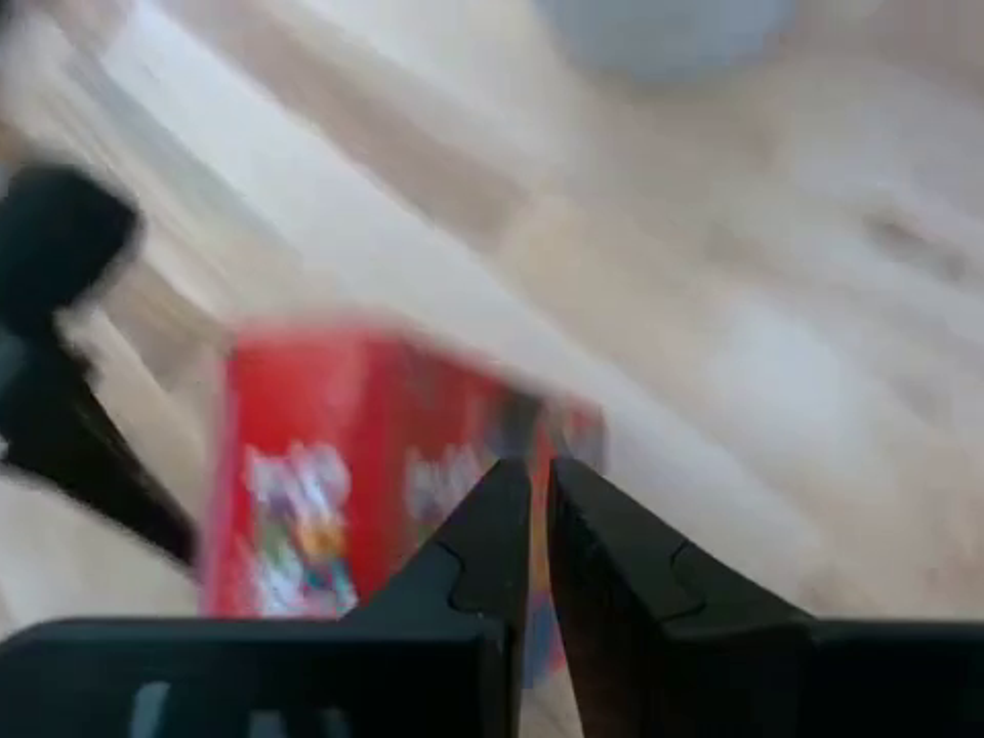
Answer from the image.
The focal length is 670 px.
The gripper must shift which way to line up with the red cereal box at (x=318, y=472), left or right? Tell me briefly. Left for the red cereal box.
